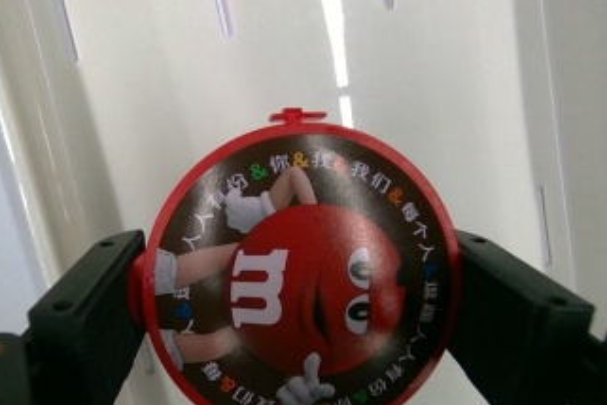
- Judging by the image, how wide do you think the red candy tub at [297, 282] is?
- Around 6.1 cm.
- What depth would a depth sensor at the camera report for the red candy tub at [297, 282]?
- Around 7.7 cm.
